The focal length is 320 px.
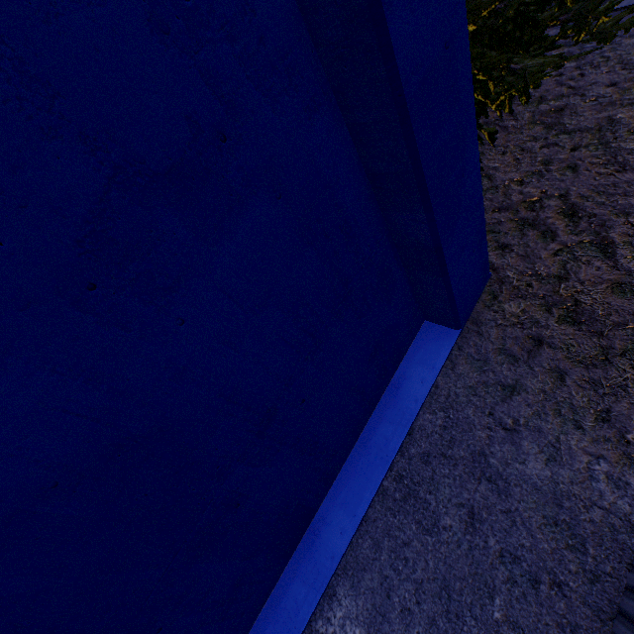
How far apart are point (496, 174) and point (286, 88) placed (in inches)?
189

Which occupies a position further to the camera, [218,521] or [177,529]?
[218,521]

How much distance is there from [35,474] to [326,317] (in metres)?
2.13

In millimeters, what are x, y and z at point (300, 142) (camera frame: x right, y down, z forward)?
(-110, -1176, 2133)

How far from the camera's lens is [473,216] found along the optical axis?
3357 mm

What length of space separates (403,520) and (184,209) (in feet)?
12.1

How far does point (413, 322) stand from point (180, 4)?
3.72 metres

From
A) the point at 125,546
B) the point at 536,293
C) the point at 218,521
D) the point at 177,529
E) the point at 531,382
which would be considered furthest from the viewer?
the point at 536,293

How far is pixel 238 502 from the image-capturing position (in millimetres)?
2750

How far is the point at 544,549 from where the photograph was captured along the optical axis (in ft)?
9.36

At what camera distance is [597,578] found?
8.62 feet

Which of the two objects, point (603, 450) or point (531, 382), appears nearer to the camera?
point (603, 450)

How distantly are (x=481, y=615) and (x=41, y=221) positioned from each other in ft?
14.1

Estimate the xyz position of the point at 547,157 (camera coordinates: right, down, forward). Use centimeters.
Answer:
(368, -255, 506)

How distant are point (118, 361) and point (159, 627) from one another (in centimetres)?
237

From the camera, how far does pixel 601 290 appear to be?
3715mm

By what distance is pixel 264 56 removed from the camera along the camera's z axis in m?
1.79

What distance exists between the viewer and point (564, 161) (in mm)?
4867

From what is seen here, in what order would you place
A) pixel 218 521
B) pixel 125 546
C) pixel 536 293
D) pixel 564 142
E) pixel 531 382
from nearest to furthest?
pixel 125 546 → pixel 218 521 → pixel 531 382 → pixel 536 293 → pixel 564 142

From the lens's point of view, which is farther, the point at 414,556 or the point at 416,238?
the point at 414,556

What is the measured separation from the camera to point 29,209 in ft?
4.23

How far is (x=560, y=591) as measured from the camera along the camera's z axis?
2682 mm

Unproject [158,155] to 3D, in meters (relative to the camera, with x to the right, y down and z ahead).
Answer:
(-0.78, -0.80, 1.56)
